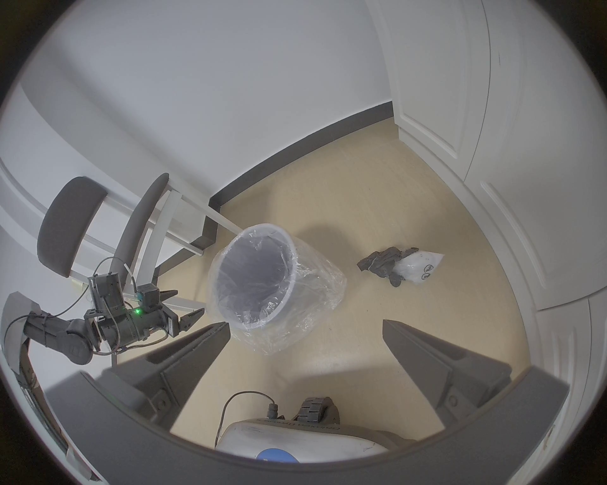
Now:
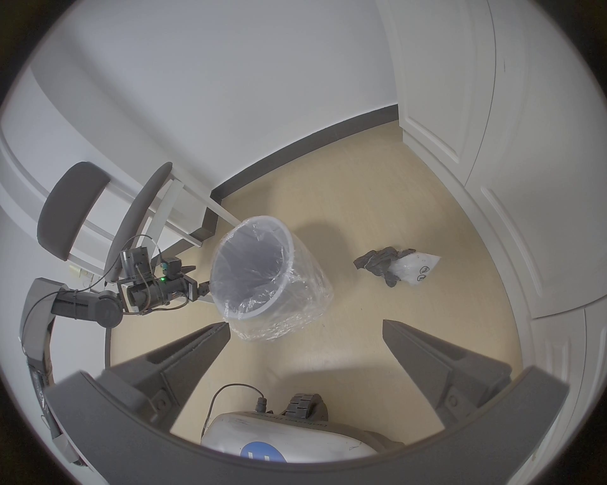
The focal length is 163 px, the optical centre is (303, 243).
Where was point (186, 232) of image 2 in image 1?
[186, 241]
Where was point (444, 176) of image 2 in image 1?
[443, 171]
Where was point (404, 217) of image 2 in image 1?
[405, 216]
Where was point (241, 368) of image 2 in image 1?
[250, 375]
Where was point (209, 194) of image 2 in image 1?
[208, 203]
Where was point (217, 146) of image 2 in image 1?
[213, 154]
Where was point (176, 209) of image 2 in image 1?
[175, 220]
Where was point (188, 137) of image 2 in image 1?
[183, 146]
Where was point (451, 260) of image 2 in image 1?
[455, 256]
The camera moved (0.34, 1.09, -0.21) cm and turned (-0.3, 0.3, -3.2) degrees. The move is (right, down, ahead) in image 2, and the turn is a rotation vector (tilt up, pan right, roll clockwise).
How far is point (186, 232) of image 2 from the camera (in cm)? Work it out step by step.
In image 1: (186, 241)
Lens distortion: too large to triangulate
Depth ≈ 78.2 cm
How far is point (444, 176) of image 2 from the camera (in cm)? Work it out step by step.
In image 1: (443, 171)
Lens distortion: too large to triangulate
Depth ≈ 42.5 cm
